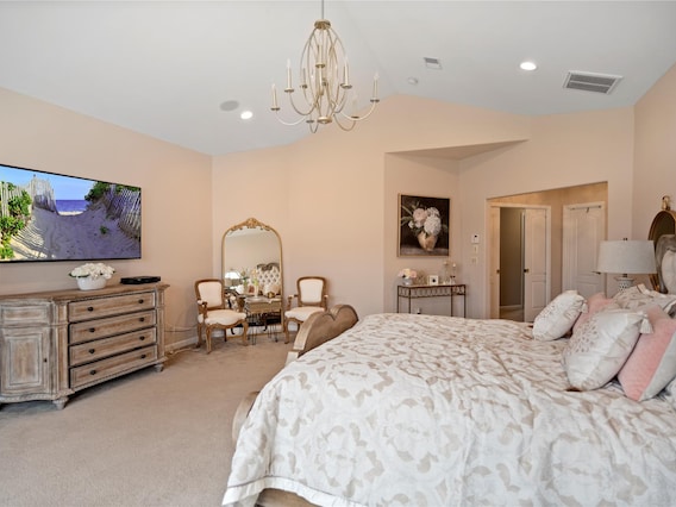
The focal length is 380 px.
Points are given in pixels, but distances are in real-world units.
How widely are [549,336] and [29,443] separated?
3611mm

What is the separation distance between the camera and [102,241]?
4000mm

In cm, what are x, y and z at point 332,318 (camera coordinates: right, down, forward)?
(-4, 49, 288)

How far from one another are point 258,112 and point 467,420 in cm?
437

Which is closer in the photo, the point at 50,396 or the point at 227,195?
the point at 50,396

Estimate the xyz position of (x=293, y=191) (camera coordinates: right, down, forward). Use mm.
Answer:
(-694, -963, 5867)

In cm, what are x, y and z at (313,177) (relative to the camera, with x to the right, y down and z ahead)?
(-37, -113, 573)

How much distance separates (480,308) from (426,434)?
4.39 metres

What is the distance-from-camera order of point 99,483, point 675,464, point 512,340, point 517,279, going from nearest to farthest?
point 675,464 < point 99,483 < point 512,340 < point 517,279

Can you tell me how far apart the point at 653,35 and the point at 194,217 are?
508 centimetres

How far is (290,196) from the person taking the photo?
5.89 meters

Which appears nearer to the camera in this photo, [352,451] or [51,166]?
[352,451]

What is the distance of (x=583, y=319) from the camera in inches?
99.6

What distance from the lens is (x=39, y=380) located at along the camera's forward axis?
303 centimetres

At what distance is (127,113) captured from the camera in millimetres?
4080

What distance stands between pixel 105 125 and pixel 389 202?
357 cm

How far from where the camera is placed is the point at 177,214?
16.6ft

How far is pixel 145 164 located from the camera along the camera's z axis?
457 cm

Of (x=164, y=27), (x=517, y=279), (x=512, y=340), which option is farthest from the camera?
(x=517, y=279)

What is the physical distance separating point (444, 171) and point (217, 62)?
11.6 ft

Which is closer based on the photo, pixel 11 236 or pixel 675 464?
pixel 675 464

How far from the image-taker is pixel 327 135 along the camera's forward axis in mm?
5627

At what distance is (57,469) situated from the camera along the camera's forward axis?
2.25 metres
